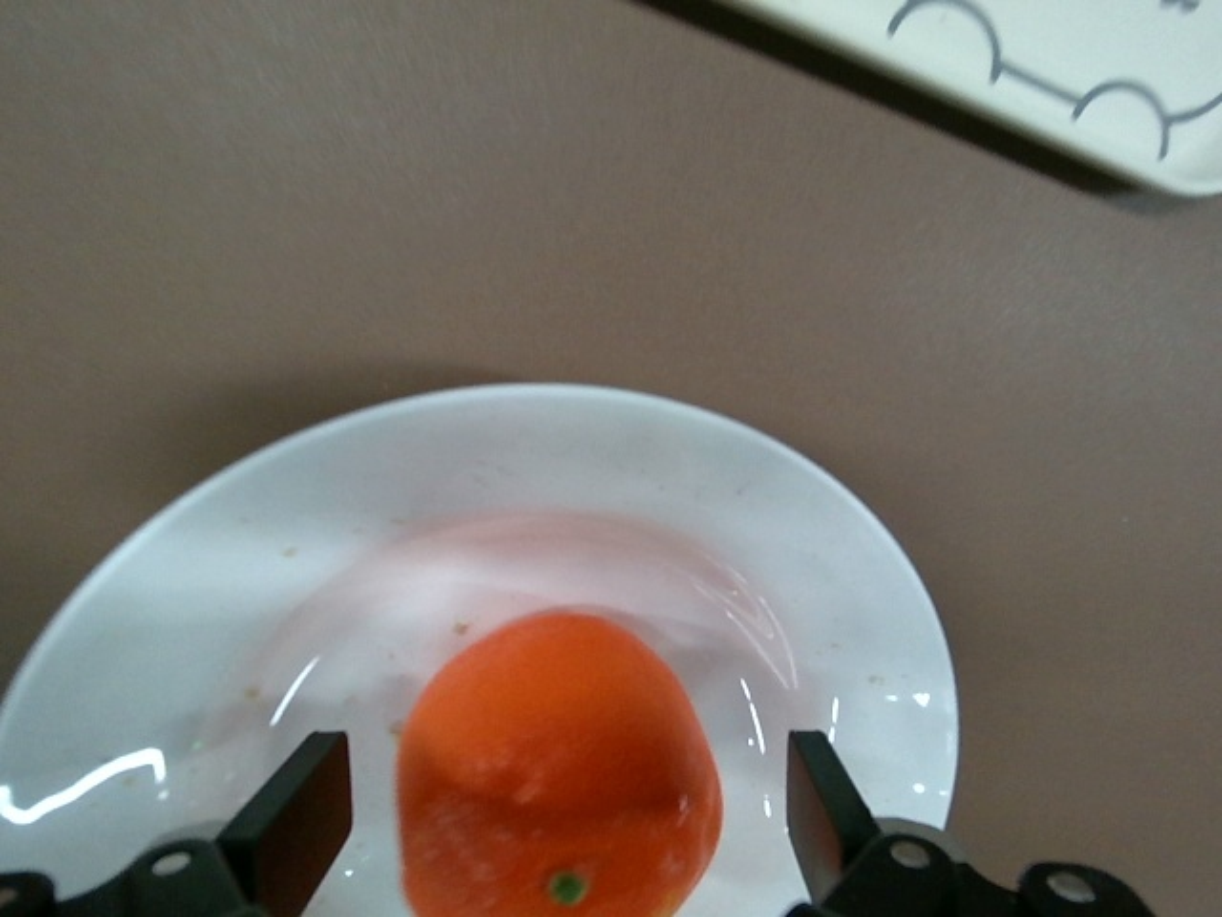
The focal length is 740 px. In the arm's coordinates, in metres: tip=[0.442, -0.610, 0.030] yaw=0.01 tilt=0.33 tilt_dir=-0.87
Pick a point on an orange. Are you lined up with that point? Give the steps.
Orange: pixel (562, 765)
Going straight down, the gripper lands at: (570, 746)
Offset right in the picture ≈ -0.004 m
Offset up in the picture ≈ 0.009 m (measured parallel to the ground, though from here the point appears below the landing spot)
Picture right, in the arm's axes = (cos(yaw), sin(yaw)) = (cos(0.01), sin(0.01)) = (1.000, 0.010)
Picture up, in the arm's axes = (-sin(yaw), cos(yaw)) = (-0.010, 1.000)
Move = offset right × picture right + offset up × picture up = -0.004 × (1.000, 0.010) + 0.009 × (-0.010, 1.000) = (-0.004, 0.009) m
Target = tip + move = (0.442, -0.610) + (-0.004, 0.009) = (0.438, -0.601) m
Length of the move = √((-0.004)² + 0.009²) = 0.010 m
Lined up (within 0.02 m)? 0.010 < 0.02, so yes
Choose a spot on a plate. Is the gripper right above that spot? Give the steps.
Plate: pixel (573, 459)
Going straight down, the gripper lands at: (570, 746)
Offset right in the picture ≈ 0.007 m
Offset up in the picture ≈ 0.060 m
Picture right, in the arm's axes = (cos(yaw), sin(yaw)) = (cos(0.01), sin(0.01)) = (1.000, 0.010)
Picture up, in the arm's axes = (-sin(yaw), cos(yaw)) = (-0.010, 1.000)
Move = offset right × picture right + offset up × picture up = 0.007 × (1.000, 0.010) + 0.060 × (-0.010, 1.000) = (0.006, 0.060) m
Target = tip + move = (0.442, -0.610) + (0.006, 0.060) = (0.448, -0.550) m
Length of the move = √(0.006² + 0.060²) = 0.060 m
Lined up (within 0.02 m)? 0.060 ≥ 0.02, so no
